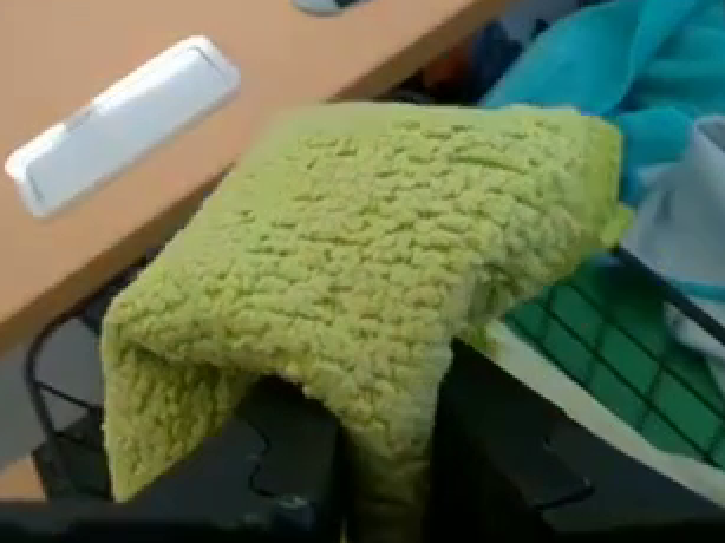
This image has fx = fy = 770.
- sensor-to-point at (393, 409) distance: 0.08m
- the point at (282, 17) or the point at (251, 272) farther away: the point at (282, 17)
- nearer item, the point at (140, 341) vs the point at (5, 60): the point at (140, 341)
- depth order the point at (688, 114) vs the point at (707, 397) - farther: the point at (688, 114)
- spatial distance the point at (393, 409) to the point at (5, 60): 0.69m
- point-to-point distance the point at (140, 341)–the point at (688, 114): 0.41m
